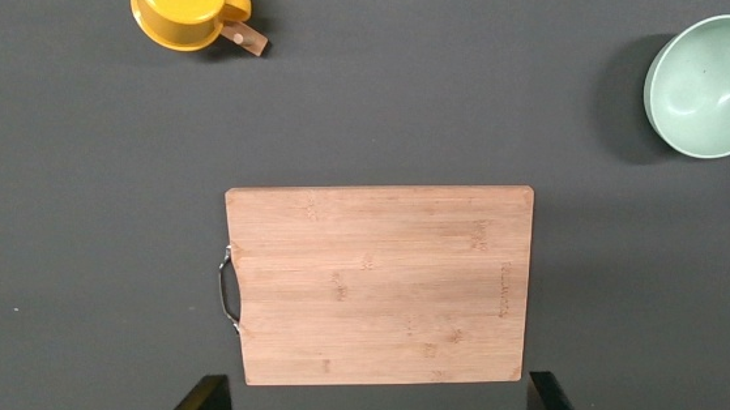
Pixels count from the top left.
[INFO] the wooden cutting board near 370,283 - width: 0.324m
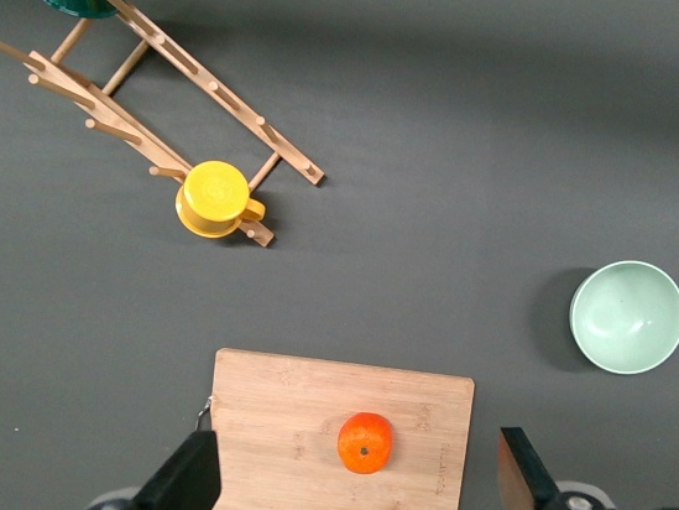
[INFO] the orange near 366,433 - width: 0.063m
